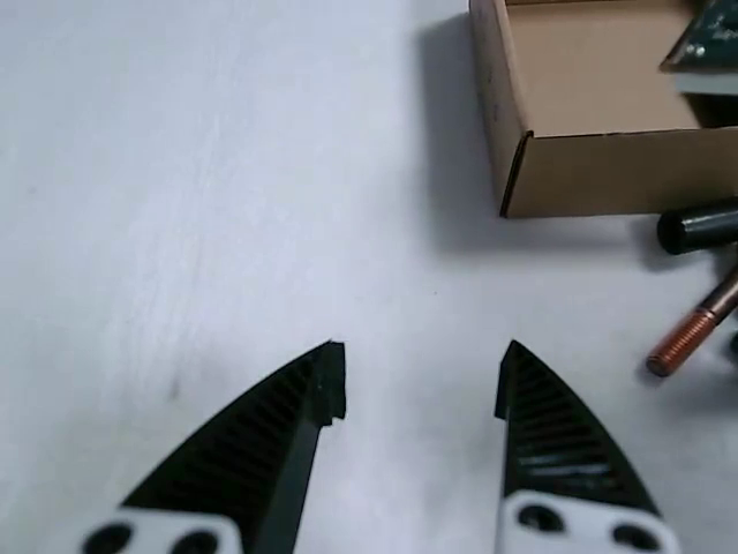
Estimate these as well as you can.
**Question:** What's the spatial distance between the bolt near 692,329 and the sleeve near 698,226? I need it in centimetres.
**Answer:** Approximately 4.1 cm.

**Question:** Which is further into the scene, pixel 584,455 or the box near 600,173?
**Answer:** The box near 600,173.

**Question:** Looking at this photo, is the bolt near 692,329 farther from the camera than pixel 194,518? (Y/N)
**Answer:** Y.

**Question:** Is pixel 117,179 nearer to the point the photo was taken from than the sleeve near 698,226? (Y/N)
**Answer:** N.

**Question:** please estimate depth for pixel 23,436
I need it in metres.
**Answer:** Approximately 0.189 m.

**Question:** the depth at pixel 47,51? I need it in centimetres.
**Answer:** Approximately 30.6 cm.

